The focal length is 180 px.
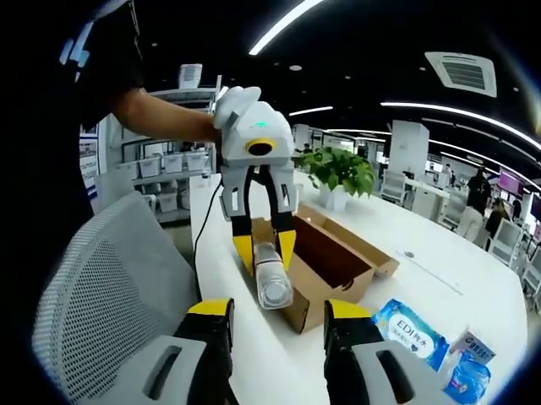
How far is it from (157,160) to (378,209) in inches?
92.18

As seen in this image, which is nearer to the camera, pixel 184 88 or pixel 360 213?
pixel 360 213

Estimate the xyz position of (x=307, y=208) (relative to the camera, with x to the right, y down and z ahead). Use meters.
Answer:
(0.088, -0.024, 0.542)

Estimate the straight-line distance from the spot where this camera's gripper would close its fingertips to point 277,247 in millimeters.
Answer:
81

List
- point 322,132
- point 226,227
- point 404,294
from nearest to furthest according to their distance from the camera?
point 404,294 < point 226,227 < point 322,132

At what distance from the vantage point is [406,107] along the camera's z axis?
10.926ft

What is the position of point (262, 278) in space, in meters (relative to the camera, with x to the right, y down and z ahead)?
(-0.013, 0.052, 0.142)

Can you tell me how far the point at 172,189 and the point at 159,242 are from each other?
8.695ft

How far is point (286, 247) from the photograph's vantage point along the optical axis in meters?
0.201

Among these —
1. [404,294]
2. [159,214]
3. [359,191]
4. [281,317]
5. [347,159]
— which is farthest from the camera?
[159,214]

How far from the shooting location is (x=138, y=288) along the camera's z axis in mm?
160

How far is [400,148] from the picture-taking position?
4.372 meters

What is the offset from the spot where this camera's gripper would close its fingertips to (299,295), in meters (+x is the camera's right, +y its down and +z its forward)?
(0.018, 0.055, 0.105)

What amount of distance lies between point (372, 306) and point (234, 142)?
0.375 m

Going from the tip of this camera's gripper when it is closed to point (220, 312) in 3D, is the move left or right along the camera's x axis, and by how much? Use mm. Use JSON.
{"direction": "left", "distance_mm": 42}

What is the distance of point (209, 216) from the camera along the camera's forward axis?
676mm

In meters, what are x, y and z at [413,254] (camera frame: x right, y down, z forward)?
(0.465, 0.129, 0.477)

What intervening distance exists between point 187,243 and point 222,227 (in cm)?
159.1

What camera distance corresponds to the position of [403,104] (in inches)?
107.77

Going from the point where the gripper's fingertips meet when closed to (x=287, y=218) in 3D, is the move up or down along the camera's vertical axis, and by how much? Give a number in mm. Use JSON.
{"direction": "up", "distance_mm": 53}

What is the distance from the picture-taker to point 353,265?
0.323m

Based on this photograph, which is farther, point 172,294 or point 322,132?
point 322,132

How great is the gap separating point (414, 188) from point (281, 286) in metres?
3.758

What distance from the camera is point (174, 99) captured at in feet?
6.064

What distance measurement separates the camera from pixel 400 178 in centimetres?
269.7

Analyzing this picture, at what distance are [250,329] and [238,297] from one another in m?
0.079

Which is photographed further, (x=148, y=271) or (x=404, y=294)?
(x=404, y=294)
